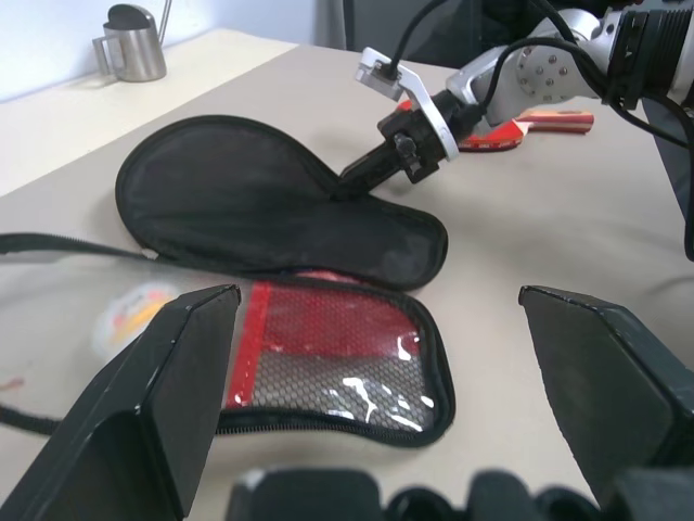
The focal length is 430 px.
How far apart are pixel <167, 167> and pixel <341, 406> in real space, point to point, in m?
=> ~0.266 m
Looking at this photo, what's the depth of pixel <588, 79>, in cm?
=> Pixel <588, 79> sits about 29.7 cm away.
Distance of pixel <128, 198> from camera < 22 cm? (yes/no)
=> No.
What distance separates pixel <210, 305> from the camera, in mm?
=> About 84 mm.
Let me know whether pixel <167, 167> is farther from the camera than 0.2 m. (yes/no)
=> Yes.
